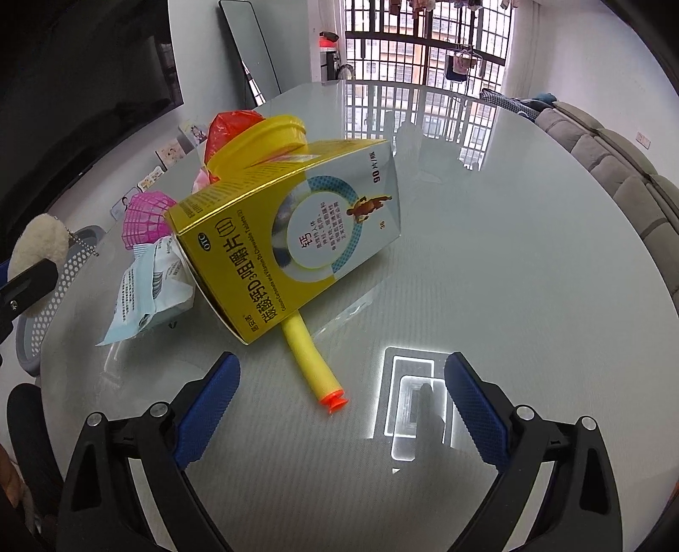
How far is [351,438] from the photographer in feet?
0.363

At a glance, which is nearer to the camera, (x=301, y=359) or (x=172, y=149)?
(x=301, y=359)

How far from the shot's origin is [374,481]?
0.317ft

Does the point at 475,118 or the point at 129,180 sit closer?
the point at 475,118

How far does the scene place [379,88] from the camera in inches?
23.97

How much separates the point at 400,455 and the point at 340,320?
0.082m

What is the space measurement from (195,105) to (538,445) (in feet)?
5.986

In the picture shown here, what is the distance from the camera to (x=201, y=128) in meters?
1.144

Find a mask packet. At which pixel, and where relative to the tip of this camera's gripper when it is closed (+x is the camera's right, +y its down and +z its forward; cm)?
(149,293), offset (-10.9, -3.4, -1.2)

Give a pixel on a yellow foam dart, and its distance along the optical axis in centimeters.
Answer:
[314, 365], 12.0 centimeters

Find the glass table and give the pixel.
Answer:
(509, 276)

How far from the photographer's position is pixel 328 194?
11.6cm

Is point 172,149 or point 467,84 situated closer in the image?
point 172,149

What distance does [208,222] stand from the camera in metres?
0.086

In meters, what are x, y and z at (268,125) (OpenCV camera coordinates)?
(-0.044, -0.099, 0.130)

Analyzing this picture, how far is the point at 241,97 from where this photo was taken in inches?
60.66

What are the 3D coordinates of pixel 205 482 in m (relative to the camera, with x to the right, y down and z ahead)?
(-0.069, 0.098, 0.092)

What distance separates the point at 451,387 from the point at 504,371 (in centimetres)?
5.3

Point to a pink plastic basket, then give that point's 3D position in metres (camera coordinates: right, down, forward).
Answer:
(147, 219), at (-0.161, -0.058, 0.166)

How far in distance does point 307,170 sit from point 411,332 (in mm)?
102

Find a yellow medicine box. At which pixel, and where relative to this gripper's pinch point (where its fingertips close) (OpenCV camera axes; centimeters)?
[293, 238], offset (-2.2, -5.9, -1.5)

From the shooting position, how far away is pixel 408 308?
0.507 feet
